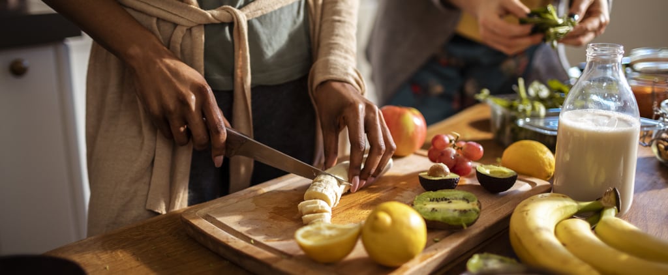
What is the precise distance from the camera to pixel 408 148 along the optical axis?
1.36 meters

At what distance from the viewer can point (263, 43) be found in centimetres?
124

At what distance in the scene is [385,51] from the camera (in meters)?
2.21

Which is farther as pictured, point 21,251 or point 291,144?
point 21,251

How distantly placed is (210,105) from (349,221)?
1.10ft

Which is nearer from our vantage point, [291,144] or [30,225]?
[291,144]

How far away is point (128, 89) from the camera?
3.88ft

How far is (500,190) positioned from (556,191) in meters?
0.10

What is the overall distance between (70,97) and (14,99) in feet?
0.60

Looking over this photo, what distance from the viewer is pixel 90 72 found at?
121 centimetres

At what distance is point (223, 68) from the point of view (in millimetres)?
1217

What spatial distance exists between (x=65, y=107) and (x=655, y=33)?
125 inches

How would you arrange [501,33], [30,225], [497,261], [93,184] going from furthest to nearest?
[30,225], [501,33], [93,184], [497,261]

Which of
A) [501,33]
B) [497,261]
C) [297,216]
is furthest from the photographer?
[501,33]

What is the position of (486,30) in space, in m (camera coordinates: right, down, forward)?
(0.43, -0.30, 1.59)

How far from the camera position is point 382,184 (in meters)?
1.19

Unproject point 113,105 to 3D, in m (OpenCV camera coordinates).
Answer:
(-0.46, -0.07, 1.18)

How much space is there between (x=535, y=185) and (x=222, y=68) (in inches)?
27.6

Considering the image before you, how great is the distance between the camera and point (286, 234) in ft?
3.09

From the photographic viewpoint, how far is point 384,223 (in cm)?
77

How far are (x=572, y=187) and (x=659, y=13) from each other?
279 cm

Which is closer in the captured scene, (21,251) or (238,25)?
(238,25)

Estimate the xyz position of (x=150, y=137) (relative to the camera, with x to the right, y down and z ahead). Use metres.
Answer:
(-0.37, 0.00, 1.16)
